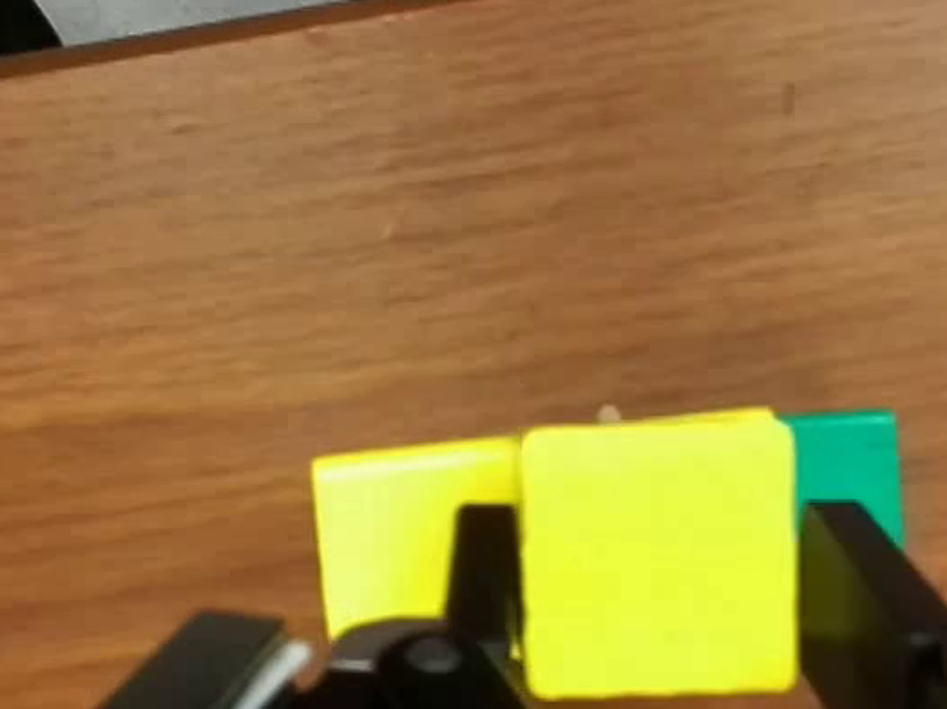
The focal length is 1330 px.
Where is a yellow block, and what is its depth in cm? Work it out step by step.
Position in the image: (652, 498)
Endpoints: (523, 559), (796, 550)
Span in pixels = sqrt((796 - 523)^2 + (559 - 550)^2) = 273 px
Physical span ≈ 3.1 cm
Distance = focal length * physical span / span in pixels = 1330 * 3.1 / 273 = 15.1 cm
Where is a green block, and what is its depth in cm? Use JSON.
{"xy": [846, 444], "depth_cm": 19.8}
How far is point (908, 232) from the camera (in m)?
0.224
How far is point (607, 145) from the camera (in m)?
0.227
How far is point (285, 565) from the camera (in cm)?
23.0
